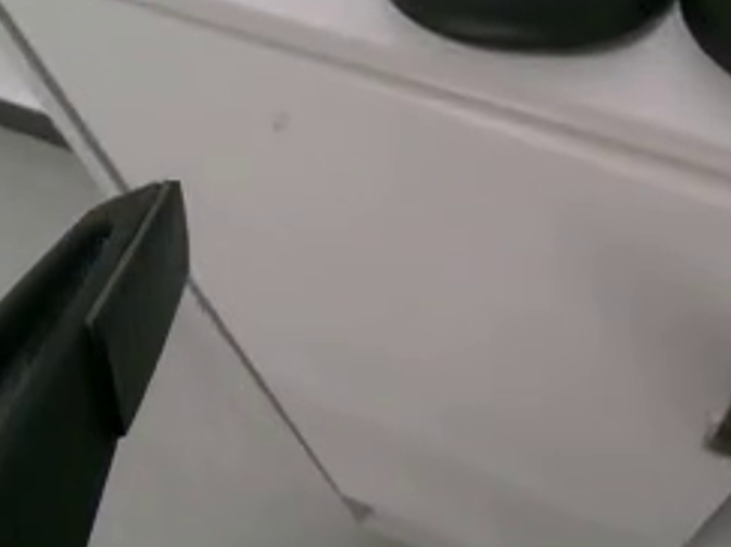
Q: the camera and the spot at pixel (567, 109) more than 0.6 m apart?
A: No.
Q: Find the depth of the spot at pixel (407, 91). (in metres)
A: 0.267 m.
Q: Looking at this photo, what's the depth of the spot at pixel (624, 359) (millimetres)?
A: 362 mm.
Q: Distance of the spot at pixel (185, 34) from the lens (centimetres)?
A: 28.7 cm.
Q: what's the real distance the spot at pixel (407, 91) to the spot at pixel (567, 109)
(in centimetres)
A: 4.5 cm.
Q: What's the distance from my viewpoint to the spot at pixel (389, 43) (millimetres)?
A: 257 mm.
